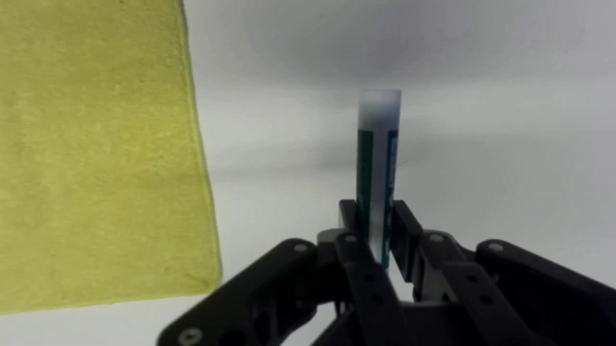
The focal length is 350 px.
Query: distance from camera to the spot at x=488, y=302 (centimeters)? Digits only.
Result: 8.8
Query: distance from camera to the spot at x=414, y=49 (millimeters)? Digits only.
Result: 253
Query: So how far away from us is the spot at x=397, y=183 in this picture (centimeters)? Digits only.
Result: 28.7
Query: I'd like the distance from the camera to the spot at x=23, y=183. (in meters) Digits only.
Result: 0.268
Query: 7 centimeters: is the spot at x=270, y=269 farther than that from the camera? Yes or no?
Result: Yes
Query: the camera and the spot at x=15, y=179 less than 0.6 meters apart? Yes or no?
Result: Yes
